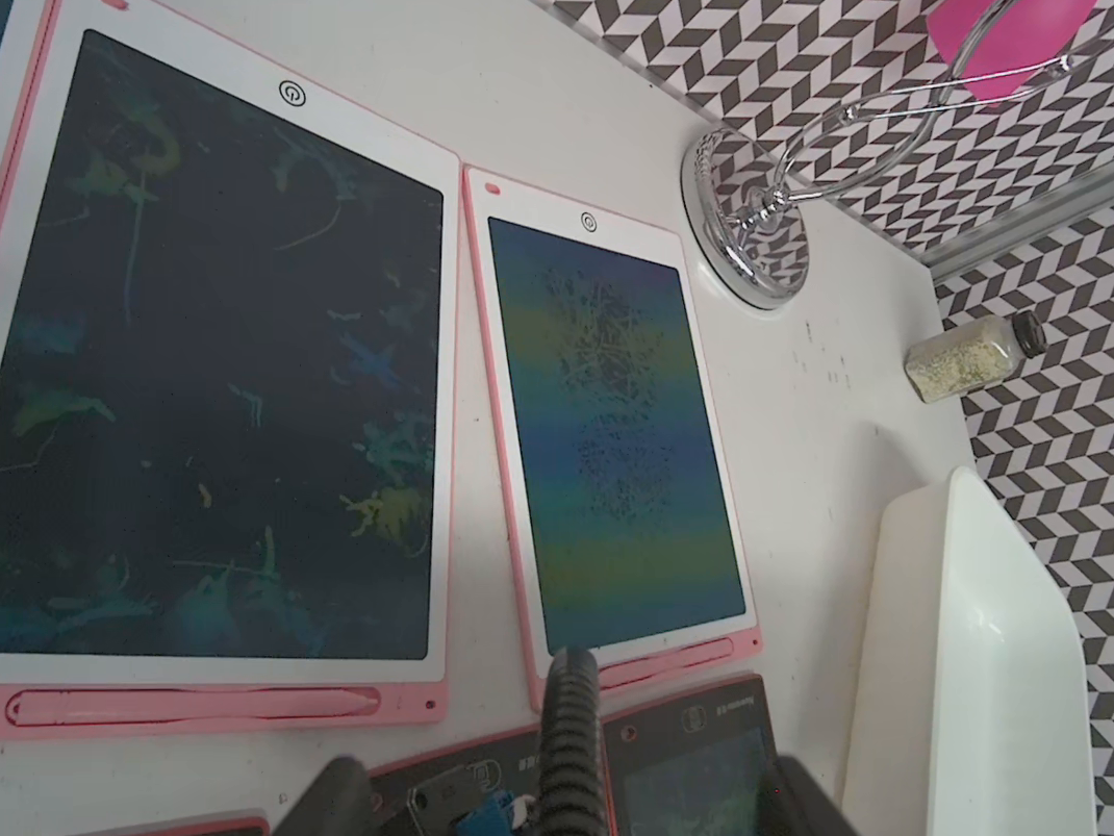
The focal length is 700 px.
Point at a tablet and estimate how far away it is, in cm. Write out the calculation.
Location: (629, 554)
Edge pixels: (581, 204), (644, 658)
Apparent span = √((644 − 581)² + (658 − 204)²) = 458 px
Actual span ≈ 27.2 cm
Distance from the camera = focal length × actual span / apparent span = 700 × 27.2 / 458 = 41.6 cm
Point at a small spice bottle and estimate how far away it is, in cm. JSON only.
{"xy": [983, 350], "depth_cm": 68.0}
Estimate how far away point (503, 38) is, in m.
0.473
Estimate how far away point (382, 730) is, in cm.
29.6
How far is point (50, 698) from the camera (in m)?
0.230
